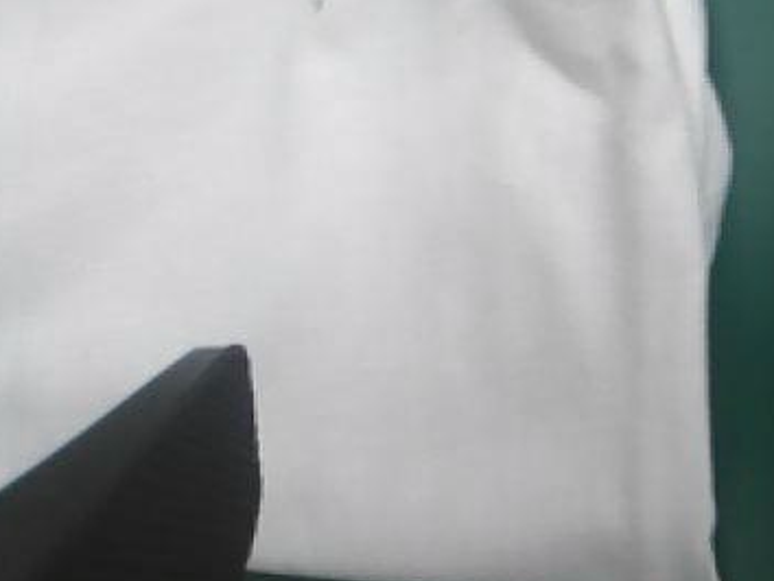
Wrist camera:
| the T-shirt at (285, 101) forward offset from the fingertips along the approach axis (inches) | 5 |
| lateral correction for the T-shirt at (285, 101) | left |
